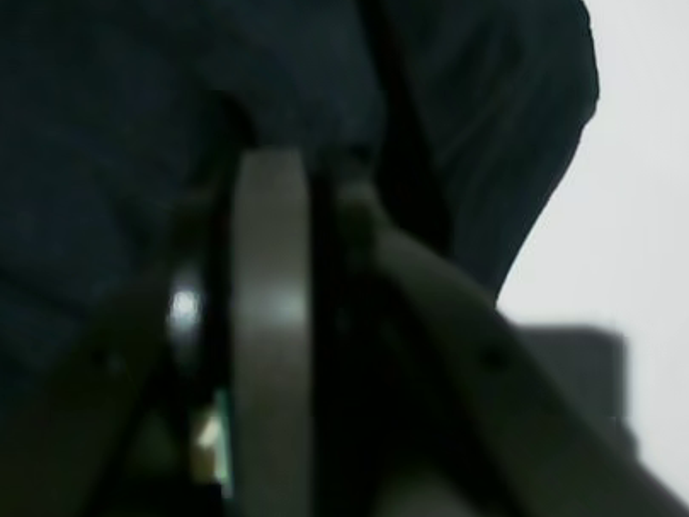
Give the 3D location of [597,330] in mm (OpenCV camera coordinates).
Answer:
(73, 21, 276)

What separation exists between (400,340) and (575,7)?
19.4 centimetres

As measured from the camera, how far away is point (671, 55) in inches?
10.52

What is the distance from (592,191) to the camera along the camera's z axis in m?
0.27

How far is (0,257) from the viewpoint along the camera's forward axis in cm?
23.8

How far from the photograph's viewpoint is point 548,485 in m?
0.07

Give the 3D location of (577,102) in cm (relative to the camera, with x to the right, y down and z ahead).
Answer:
(6.4, -4.3, 26.2)

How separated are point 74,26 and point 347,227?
0.528 feet

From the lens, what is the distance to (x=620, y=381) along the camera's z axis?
0.912 feet

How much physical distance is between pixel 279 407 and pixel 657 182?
203 millimetres

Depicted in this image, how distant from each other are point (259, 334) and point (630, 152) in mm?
201

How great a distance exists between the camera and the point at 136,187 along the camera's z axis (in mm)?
236

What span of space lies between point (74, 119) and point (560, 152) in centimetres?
13.2

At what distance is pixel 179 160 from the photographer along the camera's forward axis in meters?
0.24

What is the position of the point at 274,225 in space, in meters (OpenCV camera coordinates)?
(-0.008, -0.004, 0.099)

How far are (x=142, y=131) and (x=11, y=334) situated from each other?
63mm

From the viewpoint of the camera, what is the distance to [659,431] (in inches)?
11.03

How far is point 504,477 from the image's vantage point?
70 millimetres
